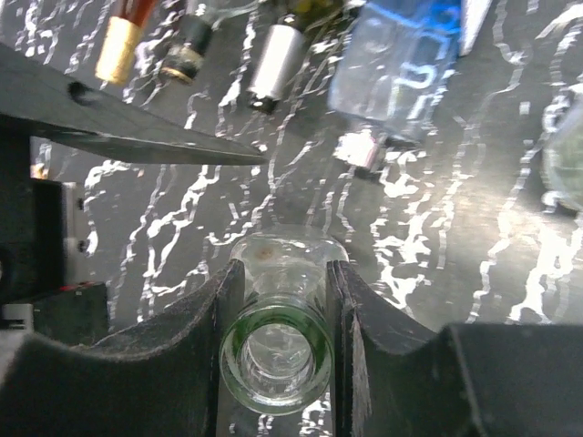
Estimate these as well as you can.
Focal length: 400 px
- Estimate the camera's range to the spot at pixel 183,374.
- 7.1 cm.
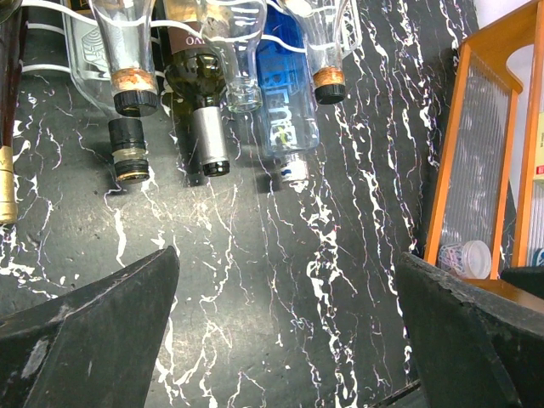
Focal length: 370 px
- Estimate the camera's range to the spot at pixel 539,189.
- 48.5 cm.
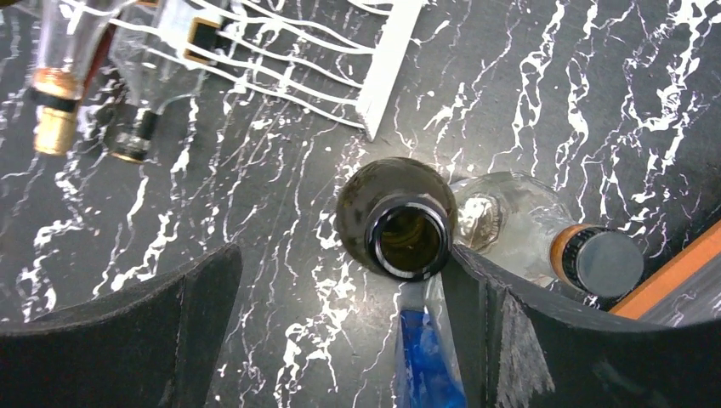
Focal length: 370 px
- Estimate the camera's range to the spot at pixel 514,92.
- 39.1 cm.
